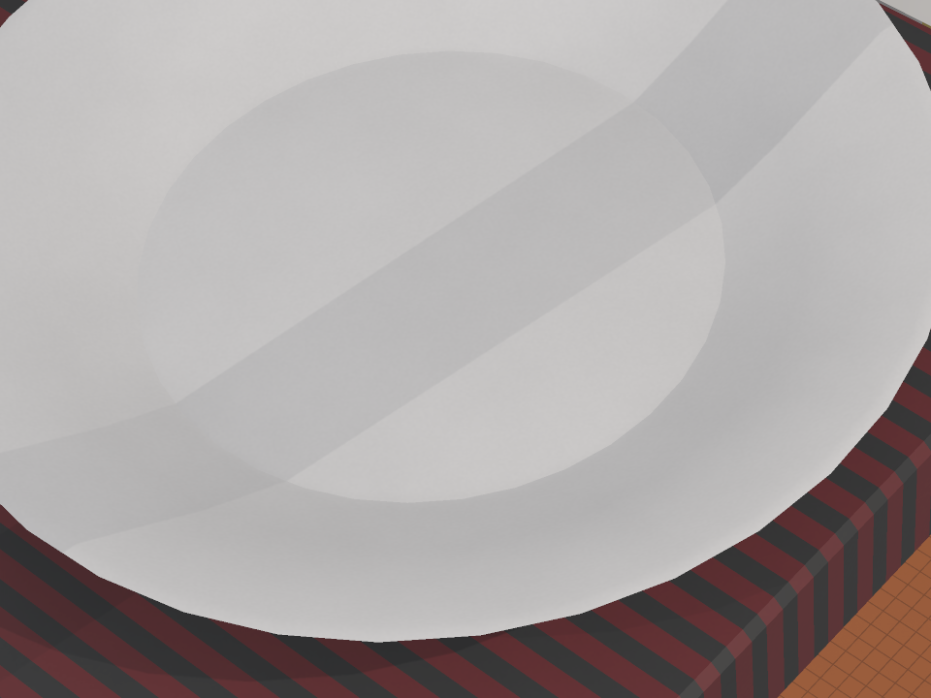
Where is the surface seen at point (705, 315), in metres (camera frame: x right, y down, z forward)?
(0.045, -0.006, 0.624)

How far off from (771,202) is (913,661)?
754mm

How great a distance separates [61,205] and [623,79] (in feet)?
0.373

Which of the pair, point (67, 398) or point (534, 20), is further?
point (534, 20)

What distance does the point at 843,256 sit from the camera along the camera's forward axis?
0.618 metres

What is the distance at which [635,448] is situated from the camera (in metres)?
0.604

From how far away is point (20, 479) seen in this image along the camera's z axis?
592 millimetres

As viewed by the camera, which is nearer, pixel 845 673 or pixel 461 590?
pixel 461 590

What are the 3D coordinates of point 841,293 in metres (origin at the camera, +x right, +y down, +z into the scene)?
(0.069, -0.010, 0.612)

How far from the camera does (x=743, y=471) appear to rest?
58.5cm

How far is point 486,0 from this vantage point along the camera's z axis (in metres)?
0.675

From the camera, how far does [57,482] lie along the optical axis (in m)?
0.595

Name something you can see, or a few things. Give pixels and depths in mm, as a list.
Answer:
- plate (445, 293): 633 mm

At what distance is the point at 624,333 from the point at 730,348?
2.1cm

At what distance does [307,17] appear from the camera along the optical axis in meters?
0.676

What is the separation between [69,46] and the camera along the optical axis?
0.664 metres

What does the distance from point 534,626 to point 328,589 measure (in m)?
0.039

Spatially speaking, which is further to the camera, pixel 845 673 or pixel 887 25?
pixel 845 673
